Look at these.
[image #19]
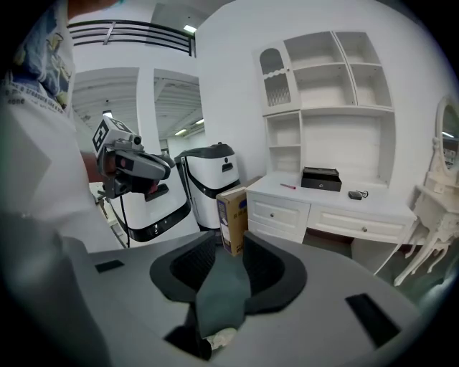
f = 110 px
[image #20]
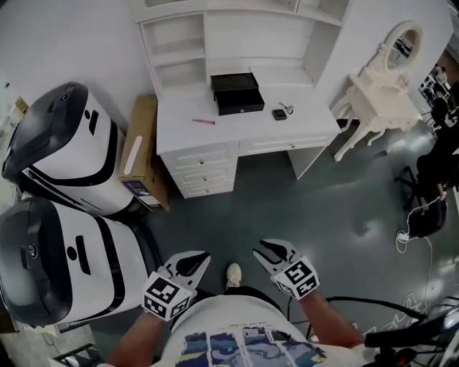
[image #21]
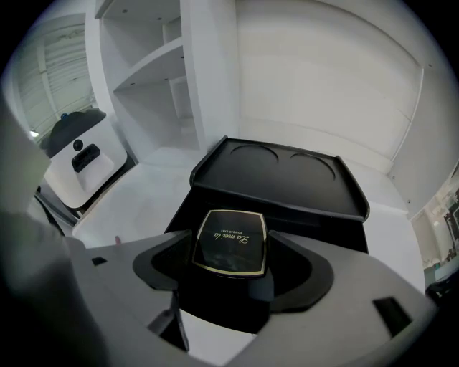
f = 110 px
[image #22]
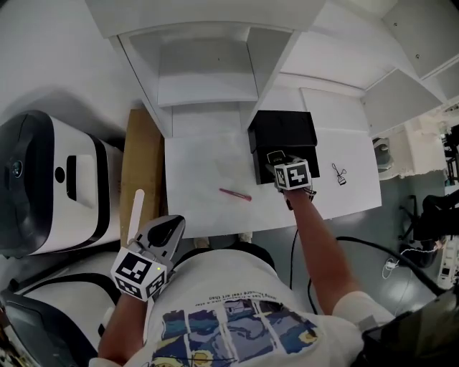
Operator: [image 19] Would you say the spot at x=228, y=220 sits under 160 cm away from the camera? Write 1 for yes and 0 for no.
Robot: 1
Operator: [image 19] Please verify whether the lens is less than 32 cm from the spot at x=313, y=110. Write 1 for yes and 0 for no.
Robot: 0
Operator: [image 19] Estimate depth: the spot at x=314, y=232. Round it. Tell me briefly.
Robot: About 46 cm.
